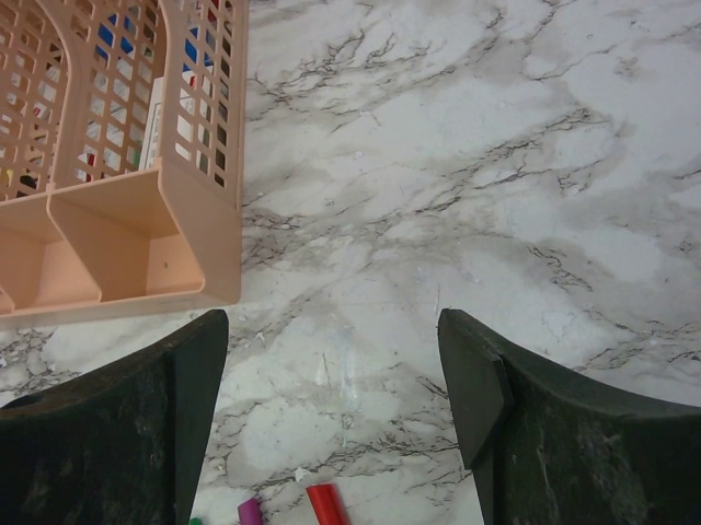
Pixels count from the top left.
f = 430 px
> Guess how far the surface at (215,171) is from the lens. Report lengths in inches. Tell me briefly.
About 11.8in from the camera.
> Is the camera closer to the surface at (506,241) than to the surface at (22,195)? Answer yes or no.
Yes
> Compared with the surface at (32,328), is the red cap at pixel (325,505) closer to the camera? Answer yes or no.
Yes
> What is the distance between the surface at (345,108) and the surface at (503,504), measured point to point in inches? Tell me briefly.
Close to 11.5in.
> In this picture, how far from the camera is the surface at (652,59) in inches? Tell me briefly.
The depth is 10.6in.
> How far into the scene is the surface at (345,108), counting from the camera in inches? Tell me briefly.
12.8in, roughly.
> Tell me the distance from the viewpoint to the surface at (503,504). Report lengths in inches. Tell me briefly.
3.5in or so.
